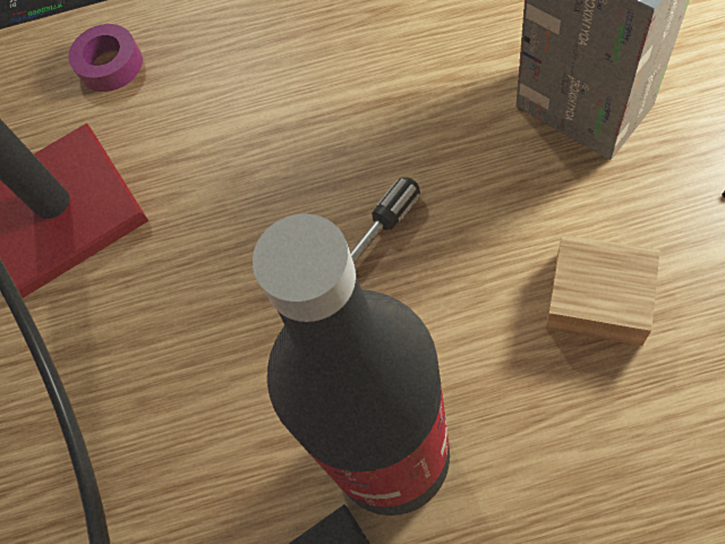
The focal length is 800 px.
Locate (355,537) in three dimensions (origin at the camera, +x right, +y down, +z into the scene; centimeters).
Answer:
(-0.4, 16.2, 48.6)

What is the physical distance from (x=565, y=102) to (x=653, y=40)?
9.4cm

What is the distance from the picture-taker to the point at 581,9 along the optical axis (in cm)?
48.3

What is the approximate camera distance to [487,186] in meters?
0.59

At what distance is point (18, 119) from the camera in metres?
0.67

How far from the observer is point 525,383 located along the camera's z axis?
526mm

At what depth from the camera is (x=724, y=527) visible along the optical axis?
0.47 m

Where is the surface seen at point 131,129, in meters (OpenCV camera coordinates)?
(-0.187, -0.116, 0.654)

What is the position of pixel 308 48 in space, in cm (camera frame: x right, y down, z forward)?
(-4.5, -18.7, 66.7)

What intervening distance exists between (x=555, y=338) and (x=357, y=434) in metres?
0.25

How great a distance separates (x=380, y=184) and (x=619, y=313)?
0.20m

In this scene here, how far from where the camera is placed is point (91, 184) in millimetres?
619

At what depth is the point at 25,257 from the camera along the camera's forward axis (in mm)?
599

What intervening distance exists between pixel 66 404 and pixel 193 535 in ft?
0.74

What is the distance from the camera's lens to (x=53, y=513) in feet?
1.74

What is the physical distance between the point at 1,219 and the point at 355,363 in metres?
0.42

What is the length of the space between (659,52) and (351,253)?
0.24m

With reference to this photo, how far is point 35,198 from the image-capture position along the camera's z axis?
584mm
